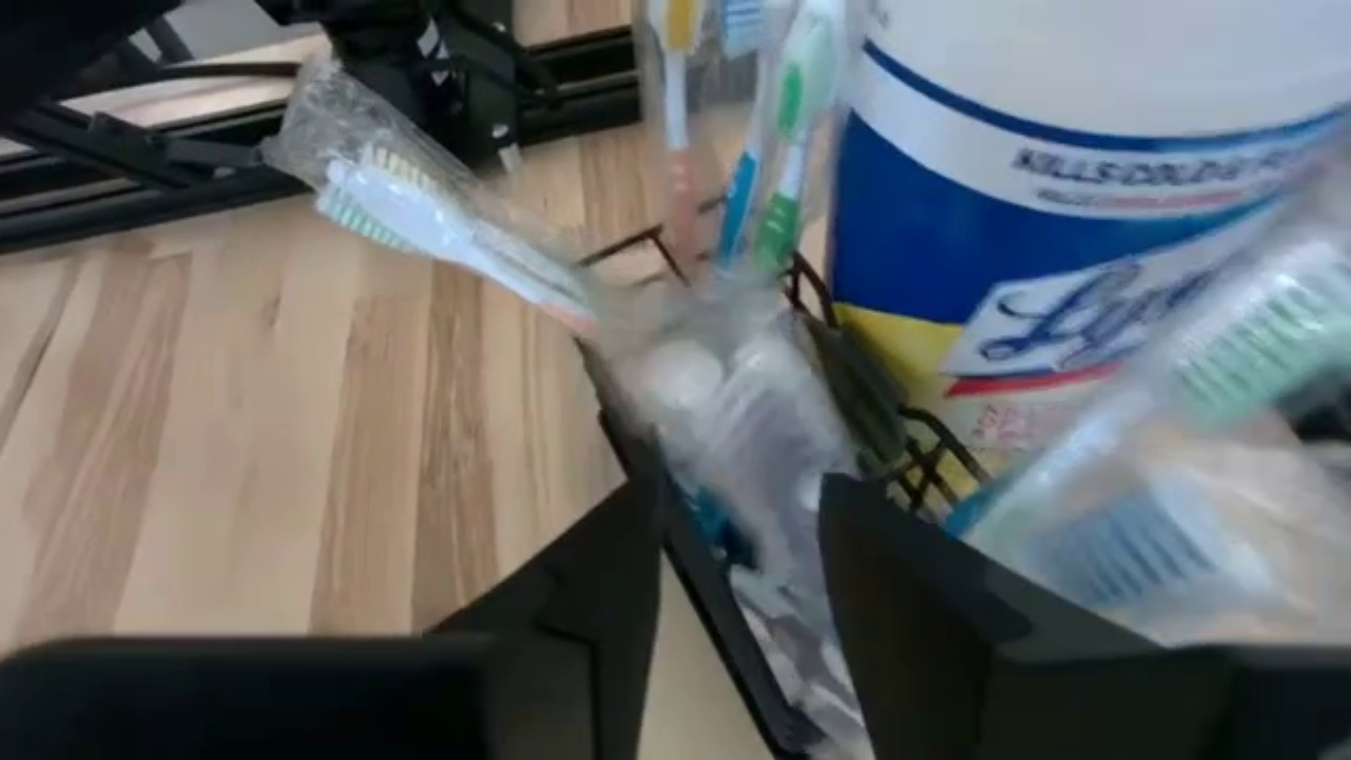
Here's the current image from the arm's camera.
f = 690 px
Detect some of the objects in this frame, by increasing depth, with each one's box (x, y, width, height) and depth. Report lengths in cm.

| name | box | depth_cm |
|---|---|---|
| green toothbrush | [1157, 243, 194, 186] | 9.9 |
| disinfecting wipes canister | [830, 0, 521, 450] | 13.5 |
| wrapped toothbrush | [262, 59, 348, 275] | 15.4 |
| black wire basket | [581, 226, 409, 532] | 20.4 |

